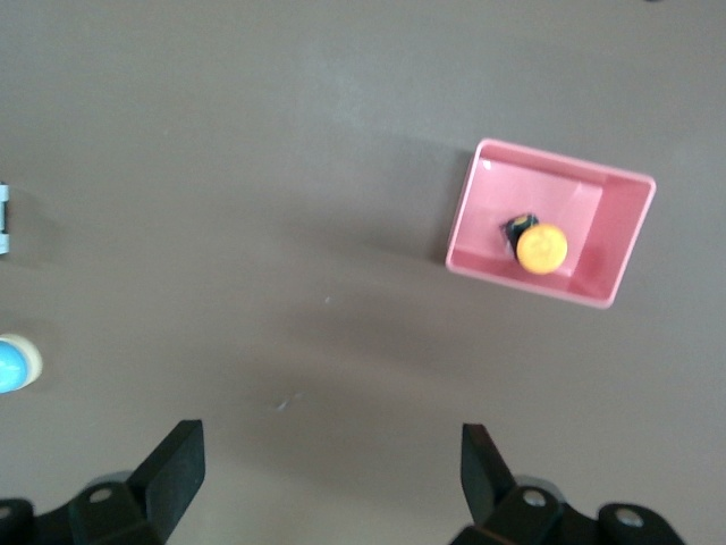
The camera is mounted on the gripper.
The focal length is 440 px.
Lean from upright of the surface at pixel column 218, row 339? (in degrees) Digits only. 90
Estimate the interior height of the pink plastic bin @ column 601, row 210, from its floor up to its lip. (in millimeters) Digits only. 69
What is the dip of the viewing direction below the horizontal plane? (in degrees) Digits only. 76
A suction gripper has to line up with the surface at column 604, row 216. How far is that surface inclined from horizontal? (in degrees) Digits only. 85
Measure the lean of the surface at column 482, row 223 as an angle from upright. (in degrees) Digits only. 90
